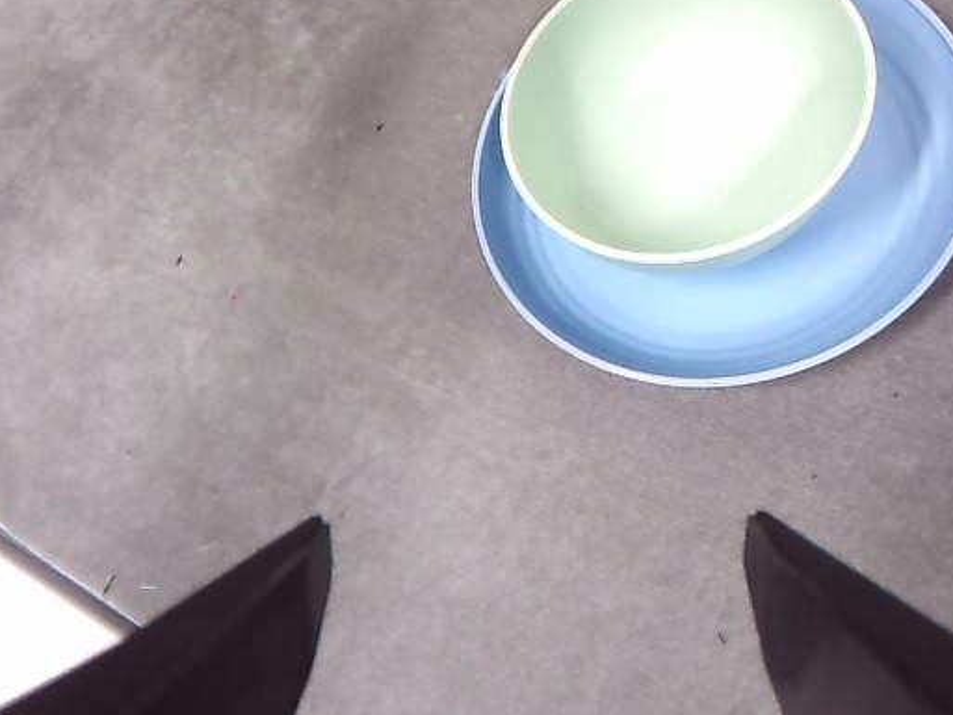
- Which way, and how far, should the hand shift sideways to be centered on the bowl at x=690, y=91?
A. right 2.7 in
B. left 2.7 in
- A
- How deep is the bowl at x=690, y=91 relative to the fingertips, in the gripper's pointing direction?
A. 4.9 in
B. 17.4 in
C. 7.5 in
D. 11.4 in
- D
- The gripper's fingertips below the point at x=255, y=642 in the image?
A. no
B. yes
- A
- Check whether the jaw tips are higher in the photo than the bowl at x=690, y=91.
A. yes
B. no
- B
